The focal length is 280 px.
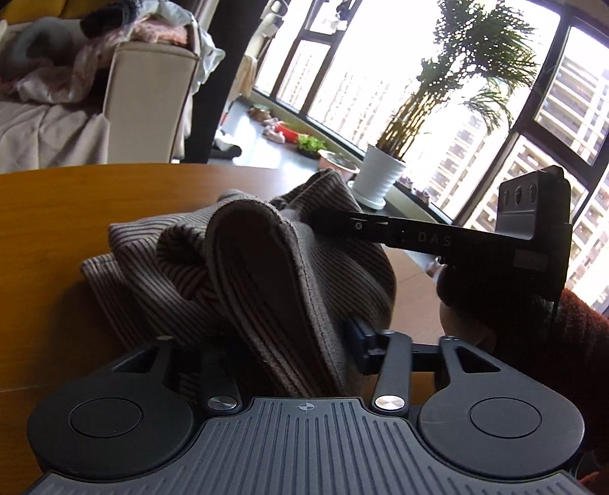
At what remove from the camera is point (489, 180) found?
163.1 cm

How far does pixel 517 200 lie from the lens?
18.5 cm

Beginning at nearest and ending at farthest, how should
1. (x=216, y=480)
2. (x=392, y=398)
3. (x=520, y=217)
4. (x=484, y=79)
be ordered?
(x=216, y=480), (x=392, y=398), (x=520, y=217), (x=484, y=79)

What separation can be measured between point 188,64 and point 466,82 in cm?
177.9

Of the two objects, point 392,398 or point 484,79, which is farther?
point 484,79

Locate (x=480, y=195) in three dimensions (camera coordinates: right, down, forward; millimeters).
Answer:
(1232, -396, 1706)

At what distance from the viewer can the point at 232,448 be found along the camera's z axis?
0.149ft

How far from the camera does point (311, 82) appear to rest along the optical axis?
2776mm

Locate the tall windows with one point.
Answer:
[394, 63]

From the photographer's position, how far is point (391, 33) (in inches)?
76.09

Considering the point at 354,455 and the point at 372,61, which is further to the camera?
the point at 372,61

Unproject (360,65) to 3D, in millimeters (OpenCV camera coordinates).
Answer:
(529, -1800, 2284)

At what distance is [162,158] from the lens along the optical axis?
735mm

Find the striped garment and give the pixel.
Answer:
(243, 259)

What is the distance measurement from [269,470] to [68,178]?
1.100 feet

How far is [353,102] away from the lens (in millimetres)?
2465

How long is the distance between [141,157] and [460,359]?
847mm

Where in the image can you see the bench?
[50, 228]

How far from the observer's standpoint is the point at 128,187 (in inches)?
10.05

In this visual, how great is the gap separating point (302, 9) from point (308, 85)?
3.930 ft
